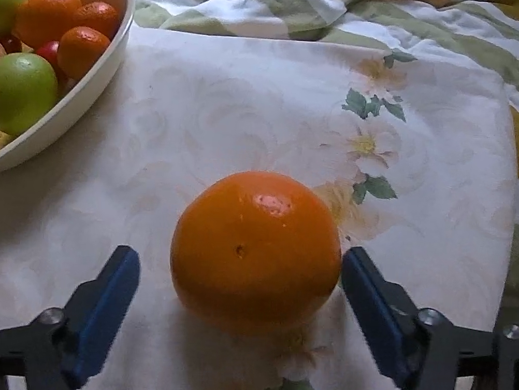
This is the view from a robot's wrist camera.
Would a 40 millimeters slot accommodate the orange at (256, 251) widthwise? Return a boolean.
False
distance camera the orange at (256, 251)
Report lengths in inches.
3.5 inches.
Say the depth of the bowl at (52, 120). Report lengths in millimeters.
144 millimeters.
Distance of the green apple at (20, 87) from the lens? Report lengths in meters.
0.140 meters.
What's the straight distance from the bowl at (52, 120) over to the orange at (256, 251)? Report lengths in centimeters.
12.6 centimeters.
